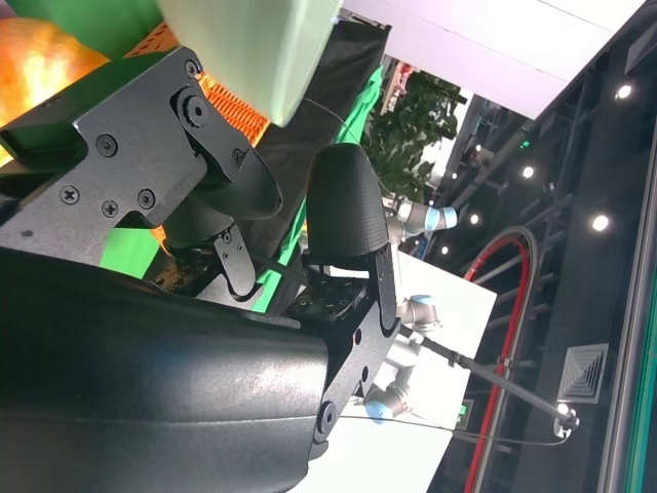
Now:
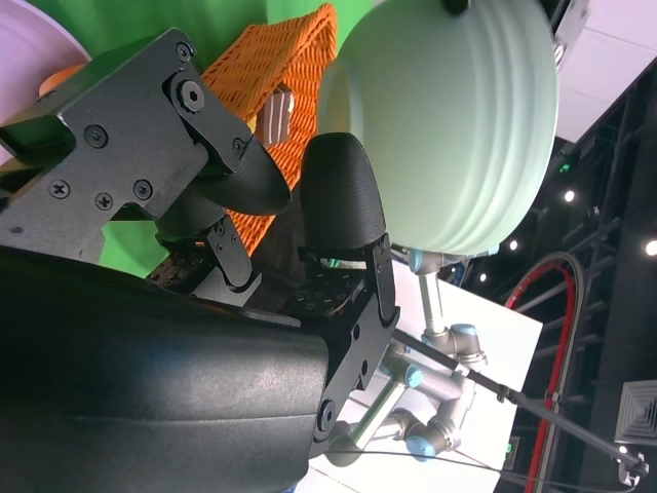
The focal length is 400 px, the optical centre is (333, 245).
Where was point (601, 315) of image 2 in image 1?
[551, 286]
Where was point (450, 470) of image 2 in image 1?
[406, 431]
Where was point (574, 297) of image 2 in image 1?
[528, 269]
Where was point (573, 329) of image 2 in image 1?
[525, 299]
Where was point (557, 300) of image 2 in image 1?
[512, 272]
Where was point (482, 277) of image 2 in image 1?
[444, 250]
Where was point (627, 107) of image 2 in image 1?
[585, 86]
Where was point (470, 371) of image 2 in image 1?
[425, 339]
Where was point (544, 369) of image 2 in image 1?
[498, 337]
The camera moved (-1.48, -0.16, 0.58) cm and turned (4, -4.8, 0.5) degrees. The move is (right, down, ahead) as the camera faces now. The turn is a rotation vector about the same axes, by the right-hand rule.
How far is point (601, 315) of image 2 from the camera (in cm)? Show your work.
Match in image 1: (551, 286)
Lens distortion: small
With the camera's turn undone = (551, 286) rotated by (-4, 4.8, -0.5) degrees = (600, 315)
Parallax in x = 600 - 601 = -1 px, too small to triangulate
Depth ≈ 404.1 cm
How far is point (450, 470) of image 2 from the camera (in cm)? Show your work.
Match in image 1: (406, 431)
Lens distortion: small
With the camera's turn undone = (406, 431) rotated by (-4, 4.8, -0.5) degrees = (446, 469)
Parallax in x = 446 - 450 = -4 px, too small to triangulate
Depth ≈ 186.5 cm
